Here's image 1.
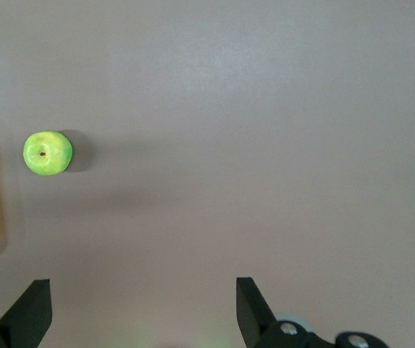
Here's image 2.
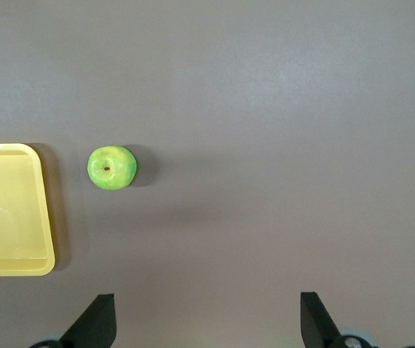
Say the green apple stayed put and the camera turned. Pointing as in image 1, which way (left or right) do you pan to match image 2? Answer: left
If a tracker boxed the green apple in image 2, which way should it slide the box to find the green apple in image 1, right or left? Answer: left
